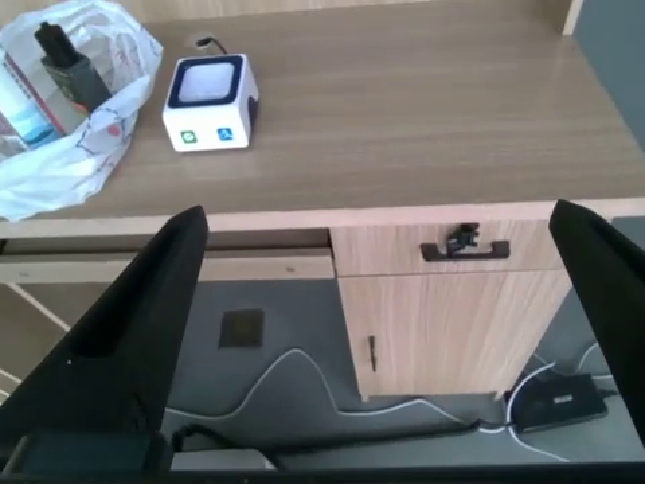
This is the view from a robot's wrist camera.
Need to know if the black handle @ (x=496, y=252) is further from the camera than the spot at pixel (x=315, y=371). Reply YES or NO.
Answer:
NO.
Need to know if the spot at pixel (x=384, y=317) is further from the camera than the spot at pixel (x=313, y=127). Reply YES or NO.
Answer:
YES.
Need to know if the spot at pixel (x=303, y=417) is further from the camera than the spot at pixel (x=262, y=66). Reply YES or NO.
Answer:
YES.
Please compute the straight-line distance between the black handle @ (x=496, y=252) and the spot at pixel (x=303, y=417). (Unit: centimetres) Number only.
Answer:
67.4
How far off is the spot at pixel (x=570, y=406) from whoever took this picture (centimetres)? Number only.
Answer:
101.1
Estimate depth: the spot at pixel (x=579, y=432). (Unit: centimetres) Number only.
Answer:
98.0
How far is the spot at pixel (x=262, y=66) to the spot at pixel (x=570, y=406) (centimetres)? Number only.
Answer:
100.2
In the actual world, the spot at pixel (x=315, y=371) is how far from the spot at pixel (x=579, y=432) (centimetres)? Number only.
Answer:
62.6
